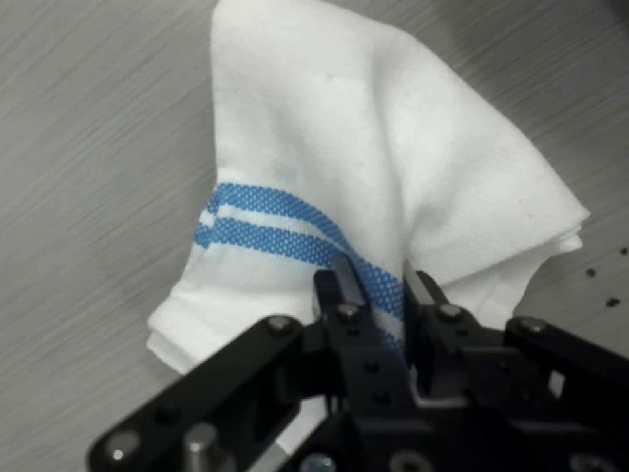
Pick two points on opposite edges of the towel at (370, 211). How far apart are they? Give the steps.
True size ≈ 12.8 cm
Opposite edges: (217, 179), (562, 252)
Size in pixels = √((562 - 217)² + (252 - 179)²) = 353 px
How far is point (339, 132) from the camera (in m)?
0.150
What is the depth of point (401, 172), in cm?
15.6
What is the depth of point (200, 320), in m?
0.190
